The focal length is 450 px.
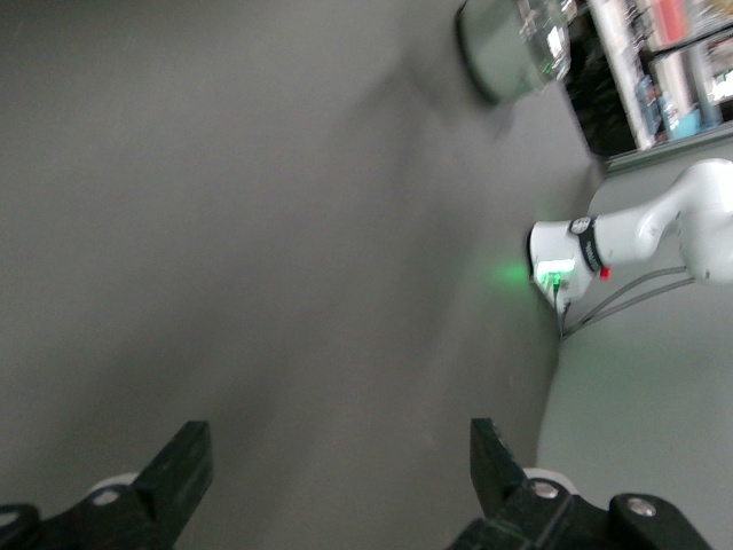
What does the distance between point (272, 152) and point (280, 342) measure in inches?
8.83

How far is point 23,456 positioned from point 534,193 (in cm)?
107.8

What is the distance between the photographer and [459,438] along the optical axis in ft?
2.377

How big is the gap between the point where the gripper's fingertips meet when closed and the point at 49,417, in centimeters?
29.8

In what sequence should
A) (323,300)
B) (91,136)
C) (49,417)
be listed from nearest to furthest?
(49,417), (91,136), (323,300)

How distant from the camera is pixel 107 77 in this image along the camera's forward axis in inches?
15.92

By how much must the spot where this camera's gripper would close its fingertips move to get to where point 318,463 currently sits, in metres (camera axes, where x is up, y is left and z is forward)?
(-0.152, 0.049, 0.351)

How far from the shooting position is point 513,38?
85.7cm

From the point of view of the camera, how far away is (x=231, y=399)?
1.474 ft

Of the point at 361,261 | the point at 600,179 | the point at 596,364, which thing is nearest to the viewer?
the point at 361,261

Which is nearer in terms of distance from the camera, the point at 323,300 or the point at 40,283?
the point at 40,283

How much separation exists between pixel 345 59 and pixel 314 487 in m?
0.582

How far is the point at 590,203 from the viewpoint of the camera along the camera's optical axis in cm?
143.8

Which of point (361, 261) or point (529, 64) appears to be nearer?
point (361, 261)

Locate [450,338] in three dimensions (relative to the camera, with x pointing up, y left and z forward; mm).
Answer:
(-98, -135, 746)

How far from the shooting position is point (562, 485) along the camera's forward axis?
107 millimetres

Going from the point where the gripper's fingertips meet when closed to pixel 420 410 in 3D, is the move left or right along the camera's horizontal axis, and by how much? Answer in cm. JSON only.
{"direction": "right", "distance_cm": 8.6}

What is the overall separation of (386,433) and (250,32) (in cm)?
53.9

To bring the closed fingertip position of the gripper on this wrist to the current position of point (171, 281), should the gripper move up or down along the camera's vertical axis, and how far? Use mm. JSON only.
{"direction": "up", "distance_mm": 61}

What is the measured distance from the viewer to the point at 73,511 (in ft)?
0.329

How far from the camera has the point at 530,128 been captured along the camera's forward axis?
1.147 meters

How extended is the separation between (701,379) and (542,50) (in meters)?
0.699

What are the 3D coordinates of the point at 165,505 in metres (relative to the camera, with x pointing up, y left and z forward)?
(-0.060, 0.055, 0.118)

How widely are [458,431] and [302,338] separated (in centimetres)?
34.9

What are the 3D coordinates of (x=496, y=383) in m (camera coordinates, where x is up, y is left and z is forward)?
(-0.195, -0.238, 0.837)

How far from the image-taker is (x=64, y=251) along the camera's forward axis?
362 mm

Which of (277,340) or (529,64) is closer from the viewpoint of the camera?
(277,340)
